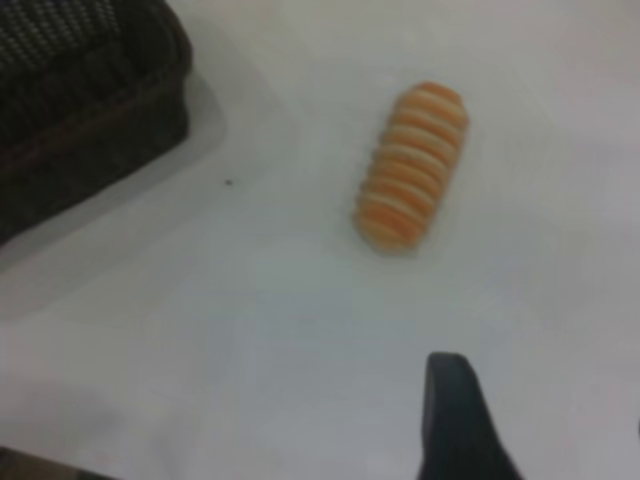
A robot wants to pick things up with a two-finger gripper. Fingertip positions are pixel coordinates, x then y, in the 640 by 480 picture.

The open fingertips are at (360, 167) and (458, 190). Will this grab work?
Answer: Yes

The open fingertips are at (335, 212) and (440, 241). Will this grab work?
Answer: No

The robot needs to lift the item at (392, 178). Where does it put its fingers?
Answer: [[362, 156], [462, 186]]

